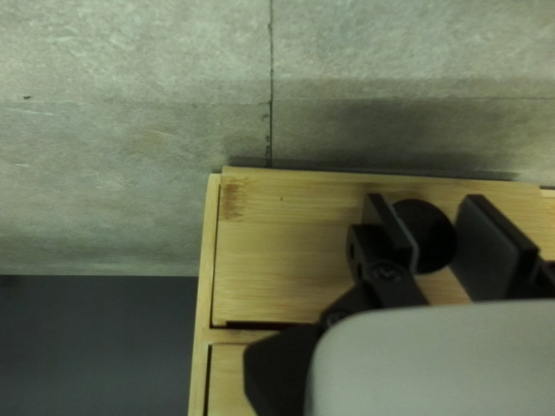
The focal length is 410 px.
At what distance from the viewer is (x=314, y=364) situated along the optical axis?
0.256 feet

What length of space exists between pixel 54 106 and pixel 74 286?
1.179 ft

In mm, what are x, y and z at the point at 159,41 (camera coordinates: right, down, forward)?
(-37, -53, 130)

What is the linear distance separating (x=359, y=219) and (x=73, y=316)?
0.400 meters

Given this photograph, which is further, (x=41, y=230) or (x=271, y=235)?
(x=41, y=230)

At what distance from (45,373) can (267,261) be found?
0.403 meters

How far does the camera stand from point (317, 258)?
0.177 meters

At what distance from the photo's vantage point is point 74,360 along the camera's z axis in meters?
0.448

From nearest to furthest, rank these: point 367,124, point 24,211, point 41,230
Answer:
1. point 367,124
2. point 24,211
3. point 41,230

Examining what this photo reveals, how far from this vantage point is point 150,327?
45.6 cm

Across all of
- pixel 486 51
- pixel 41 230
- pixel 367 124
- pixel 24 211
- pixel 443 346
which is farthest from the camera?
pixel 41 230

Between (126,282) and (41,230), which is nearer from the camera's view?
(41,230)

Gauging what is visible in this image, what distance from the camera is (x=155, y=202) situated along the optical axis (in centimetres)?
25.1

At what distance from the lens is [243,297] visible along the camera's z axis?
0.167m

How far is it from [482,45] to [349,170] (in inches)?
3.56

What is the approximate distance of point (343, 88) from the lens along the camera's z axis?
152 mm

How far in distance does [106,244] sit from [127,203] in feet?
0.335

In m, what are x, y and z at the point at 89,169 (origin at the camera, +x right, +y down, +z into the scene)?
(-0.099, -0.020, 0.212)

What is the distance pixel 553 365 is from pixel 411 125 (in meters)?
0.122

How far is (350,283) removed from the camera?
6.89 inches

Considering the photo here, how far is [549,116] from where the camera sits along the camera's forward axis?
170 millimetres

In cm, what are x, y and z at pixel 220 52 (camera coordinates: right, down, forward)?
(-1.9, -5.1, 13.4)

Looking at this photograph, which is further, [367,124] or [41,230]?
[41,230]
